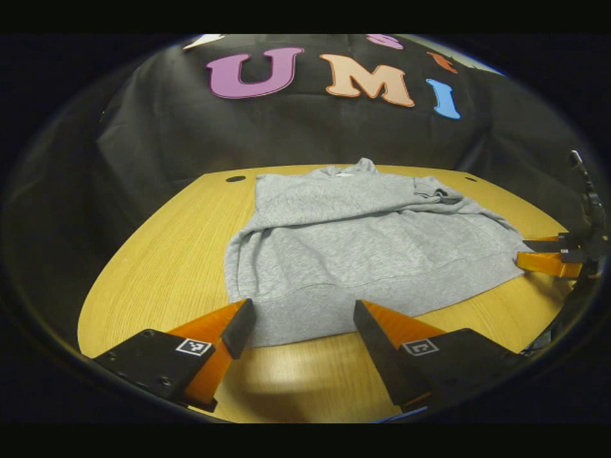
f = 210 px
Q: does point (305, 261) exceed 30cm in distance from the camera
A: No.
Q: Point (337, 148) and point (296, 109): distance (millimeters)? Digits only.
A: 210
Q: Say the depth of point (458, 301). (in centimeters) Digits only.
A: 14.7
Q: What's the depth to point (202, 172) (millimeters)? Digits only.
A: 608
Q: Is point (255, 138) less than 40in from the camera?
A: Yes.
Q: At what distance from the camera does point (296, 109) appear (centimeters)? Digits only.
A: 56.0
